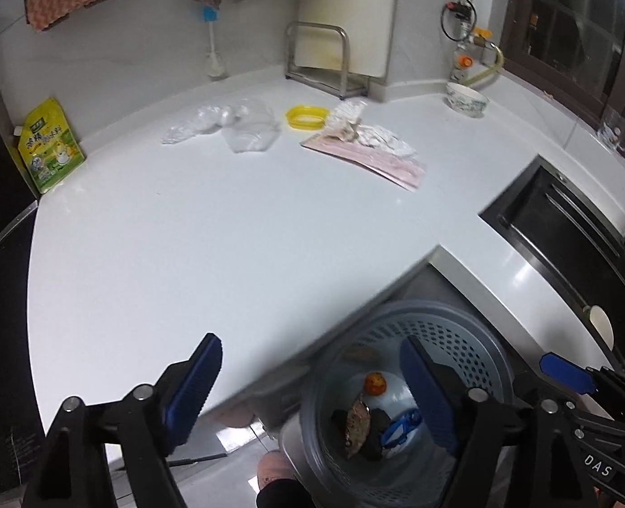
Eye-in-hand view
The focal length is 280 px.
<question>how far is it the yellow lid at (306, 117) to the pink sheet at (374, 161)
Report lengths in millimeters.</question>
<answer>~187 mm</answer>
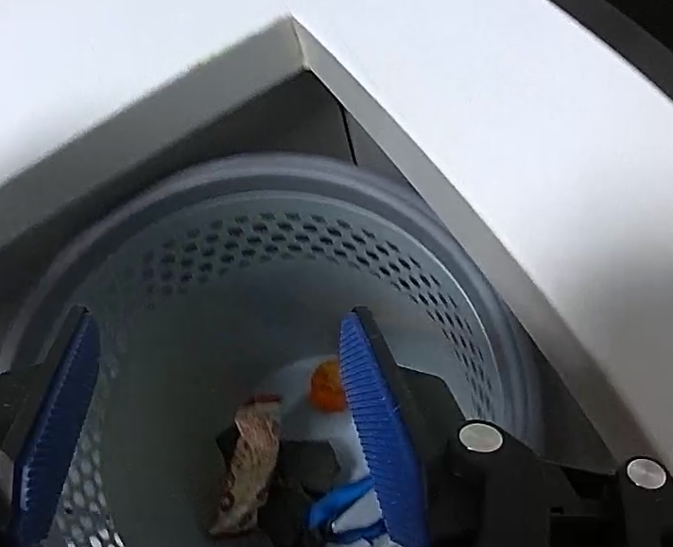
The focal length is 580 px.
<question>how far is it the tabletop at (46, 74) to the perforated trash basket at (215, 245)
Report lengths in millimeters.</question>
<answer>~139 mm</answer>
